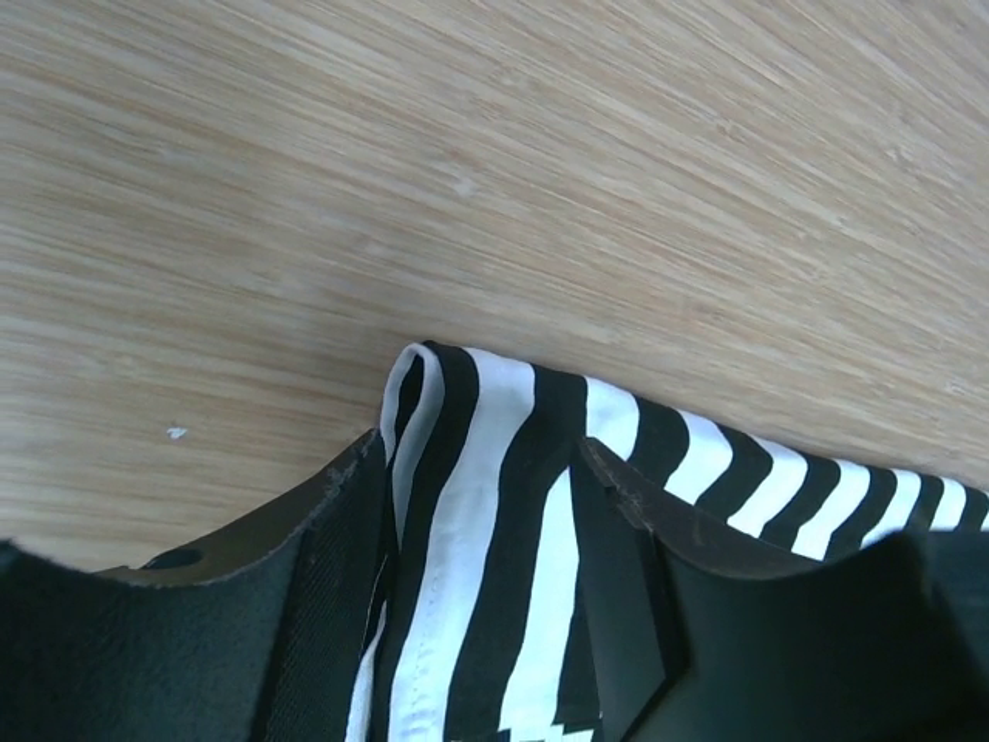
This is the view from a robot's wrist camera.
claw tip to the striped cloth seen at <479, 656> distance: 7.1 cm
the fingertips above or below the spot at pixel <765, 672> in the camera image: above
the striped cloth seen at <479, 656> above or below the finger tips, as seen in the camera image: below
